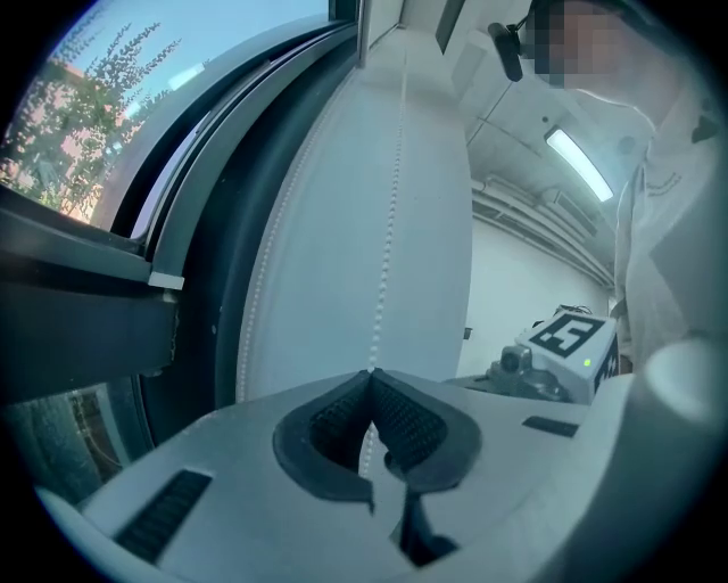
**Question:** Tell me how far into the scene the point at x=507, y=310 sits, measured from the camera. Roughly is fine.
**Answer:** 173 cm

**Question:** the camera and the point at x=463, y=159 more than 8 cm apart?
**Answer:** yes

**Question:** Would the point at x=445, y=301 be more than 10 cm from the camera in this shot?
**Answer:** yes

